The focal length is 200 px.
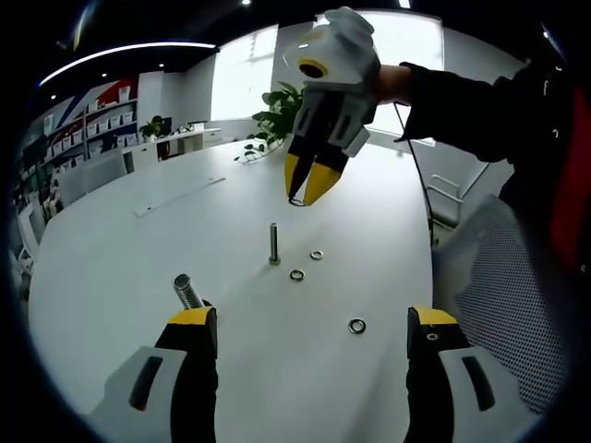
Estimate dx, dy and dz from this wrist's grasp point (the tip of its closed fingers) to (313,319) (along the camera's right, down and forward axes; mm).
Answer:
(2, 42, 77)

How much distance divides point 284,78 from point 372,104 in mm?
3222

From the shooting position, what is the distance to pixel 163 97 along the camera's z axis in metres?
3.360

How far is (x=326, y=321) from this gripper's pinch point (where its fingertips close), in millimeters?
89

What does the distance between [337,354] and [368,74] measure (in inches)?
10.29

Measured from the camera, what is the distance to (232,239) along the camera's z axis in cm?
30.1

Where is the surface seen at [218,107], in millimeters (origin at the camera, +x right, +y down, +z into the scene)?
(-1978, -2602, 3402)

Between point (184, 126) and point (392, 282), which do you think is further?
point (184, 126)

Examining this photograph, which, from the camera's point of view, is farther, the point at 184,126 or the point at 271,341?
the point at 184,126

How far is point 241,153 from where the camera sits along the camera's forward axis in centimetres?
88.3

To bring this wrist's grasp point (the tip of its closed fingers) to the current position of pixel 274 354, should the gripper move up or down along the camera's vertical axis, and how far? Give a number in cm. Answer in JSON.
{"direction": "down", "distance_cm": 6.3}

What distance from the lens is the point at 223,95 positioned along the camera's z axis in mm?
3205

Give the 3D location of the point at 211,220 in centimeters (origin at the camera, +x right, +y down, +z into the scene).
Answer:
(-18.8, -1.1, 34.6)

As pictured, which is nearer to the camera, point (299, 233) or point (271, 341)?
point (271, 341)

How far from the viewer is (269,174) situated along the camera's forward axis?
0.606m

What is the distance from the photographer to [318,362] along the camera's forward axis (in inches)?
5.90

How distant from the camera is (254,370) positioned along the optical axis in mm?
135

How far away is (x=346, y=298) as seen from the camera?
0.220 metres

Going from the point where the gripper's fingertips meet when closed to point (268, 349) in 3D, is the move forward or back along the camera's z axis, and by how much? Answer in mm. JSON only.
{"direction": "forward", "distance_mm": 41}

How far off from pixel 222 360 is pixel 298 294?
11.7 cm

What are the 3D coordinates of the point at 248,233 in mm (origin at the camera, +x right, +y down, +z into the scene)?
(-100, 14, 318)

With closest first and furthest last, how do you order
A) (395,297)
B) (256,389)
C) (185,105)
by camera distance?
(256,389), (395,297), (185,105)

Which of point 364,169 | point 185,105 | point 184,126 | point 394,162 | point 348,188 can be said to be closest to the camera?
point 348,188

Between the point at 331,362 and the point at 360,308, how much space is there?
7.6 centimetres

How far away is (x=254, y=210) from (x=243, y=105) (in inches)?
147.29

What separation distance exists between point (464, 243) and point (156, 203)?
2.170 ft

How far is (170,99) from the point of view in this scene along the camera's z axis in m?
3.561
